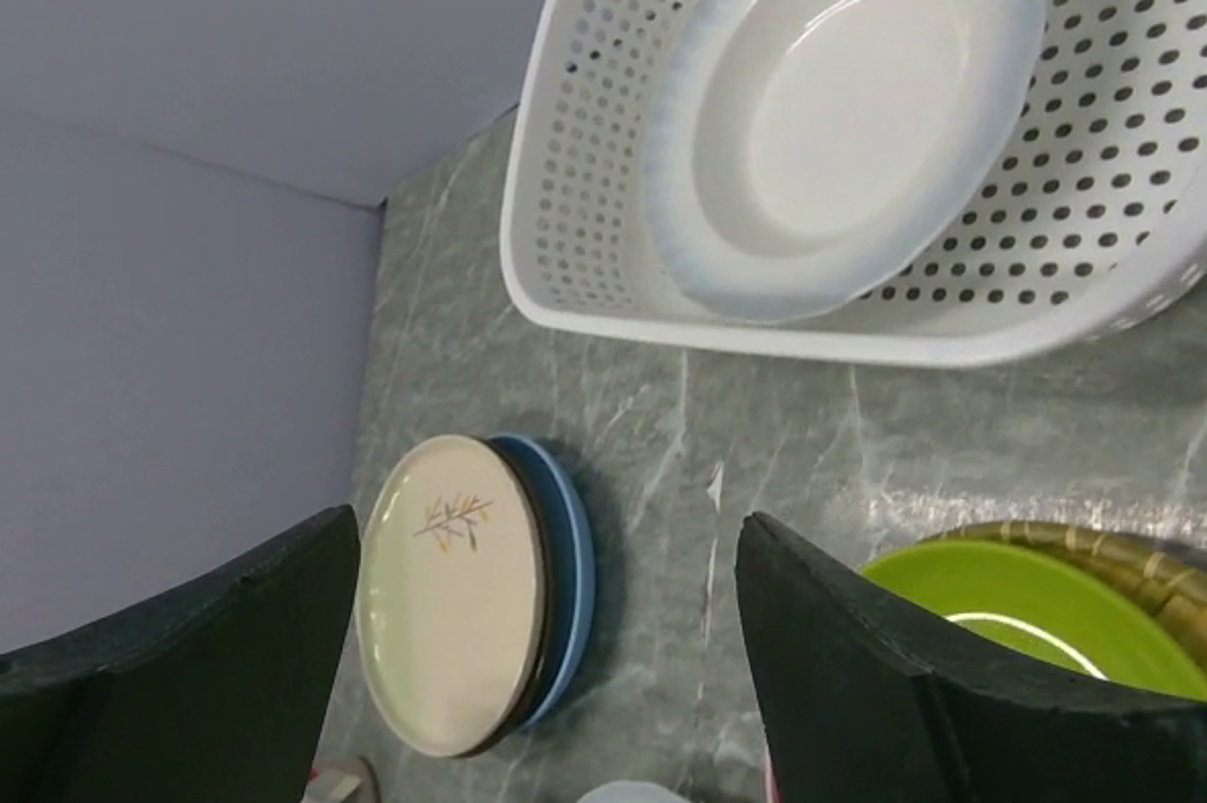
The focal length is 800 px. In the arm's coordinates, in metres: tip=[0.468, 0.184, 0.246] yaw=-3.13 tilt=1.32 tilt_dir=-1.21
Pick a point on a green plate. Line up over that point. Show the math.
Green plate: pixel (1014, 596)
Spot straight below the gripper: (1024, 578)
Offset right in the image ≈ -0.005 m
Offset up in the image ≈ -0.005 m
Image right, in the arm's axes = (cos(yaw), sin(yaw)) = (cos(-3.13), sin(-3.13)) = (-1.000, -0.012)
Image up, in the arm's axes = (-sin(yaw), cos(yaw)) = (0.012, -1.000)
Move = offset right × image right + offset up × image up = -0.005 × (-1.000, -0.012) + (-0.005) × (0.012, -1.000) = (0.005, 0.005) m
Target = tip + move = (0.468, 0.184) + (0.005, 0.005) = (0.473, 0.189) m
Distance to move = √(0.005² + 0.005²) = 0.007 m
Lined up already (within 0.02 m)? 0.007 < 0.02, so yes
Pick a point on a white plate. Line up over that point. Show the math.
White plate: pixel (843, 96)
Spot straight below the gripper: (1024, 578)
Offset right in the image ≈ -0.064 m
Offset up in the image ≈ 0.235 m
Image right, in the arm's axes = (cos(yaw), sin(yaw)) = (cos(-3.13), sin(-3.13)) = (-1.000, -0.012)
Image up, in the arm's axes = (-sin(yaw), cos(yaw)) = (0.012, -1.000)
Move = offset right × image right + offset up × image up = -0.064 × (-1.000, -0.012) + 0.235 × (0.012, -1.000) = (0.067, -0.234) m
Target = tip + move = (0.468, 0.184) + (0.067, -0.234) = (0.535, -0.050) m
Distance to move = √(0.067² + (-0.234)²) = 0.243 m
Lined up already (within 0.02 m)? 0.243 ≥ 0.02, so no
